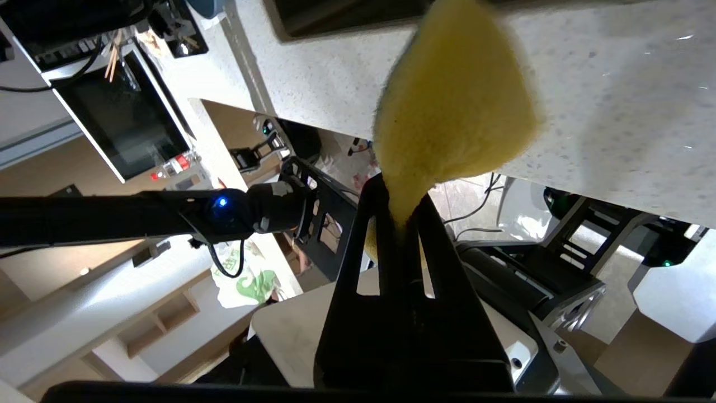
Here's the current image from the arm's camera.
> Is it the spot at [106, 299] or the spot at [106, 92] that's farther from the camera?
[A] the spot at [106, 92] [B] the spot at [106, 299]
B
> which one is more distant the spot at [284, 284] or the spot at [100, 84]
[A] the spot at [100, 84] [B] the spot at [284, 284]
B
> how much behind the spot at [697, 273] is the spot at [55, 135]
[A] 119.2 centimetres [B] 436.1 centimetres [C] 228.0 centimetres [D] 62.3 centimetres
D
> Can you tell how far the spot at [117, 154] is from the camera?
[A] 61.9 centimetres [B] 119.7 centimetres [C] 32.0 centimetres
B
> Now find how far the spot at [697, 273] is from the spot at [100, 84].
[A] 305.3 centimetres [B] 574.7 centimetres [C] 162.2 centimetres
C
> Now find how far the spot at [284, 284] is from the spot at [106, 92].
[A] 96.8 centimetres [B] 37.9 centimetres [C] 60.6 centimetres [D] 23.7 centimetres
A
